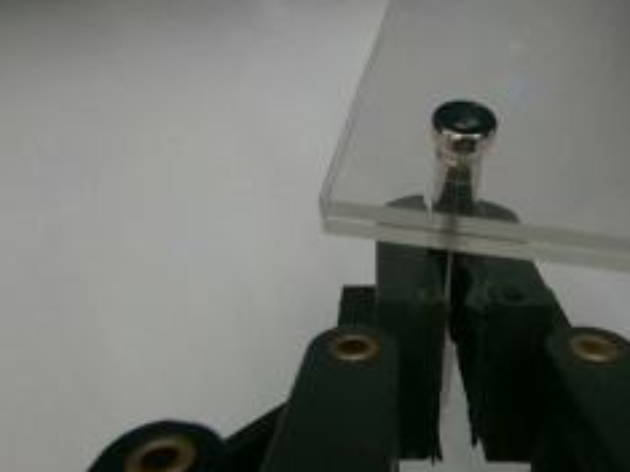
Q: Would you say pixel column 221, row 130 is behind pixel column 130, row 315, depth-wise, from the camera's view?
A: Yes
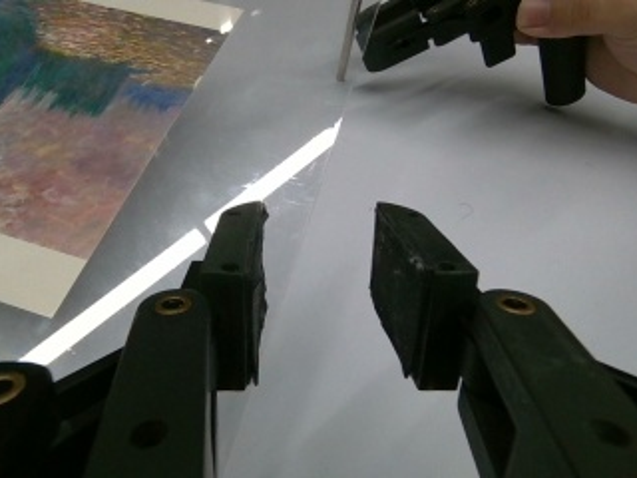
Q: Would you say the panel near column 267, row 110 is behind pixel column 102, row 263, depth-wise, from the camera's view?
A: Yes
